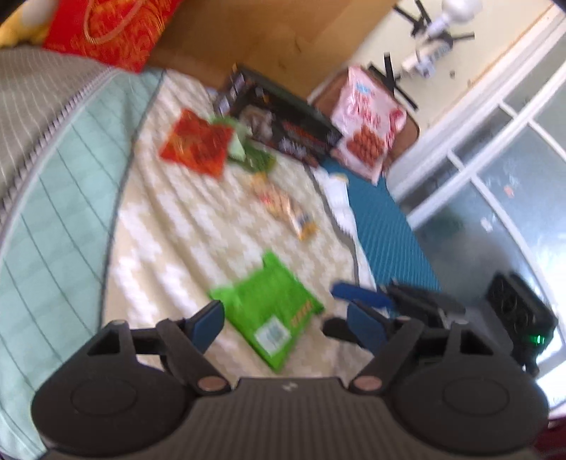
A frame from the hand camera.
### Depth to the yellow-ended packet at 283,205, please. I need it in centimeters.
About 28.0 cm

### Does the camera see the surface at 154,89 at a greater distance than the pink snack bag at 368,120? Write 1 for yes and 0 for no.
0

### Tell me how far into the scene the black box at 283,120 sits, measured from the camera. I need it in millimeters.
About 362 mm

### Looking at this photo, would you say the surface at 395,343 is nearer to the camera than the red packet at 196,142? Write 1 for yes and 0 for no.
1

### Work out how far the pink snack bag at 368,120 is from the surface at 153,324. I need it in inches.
About 22.3 in

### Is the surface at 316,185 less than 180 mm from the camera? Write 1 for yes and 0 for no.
0

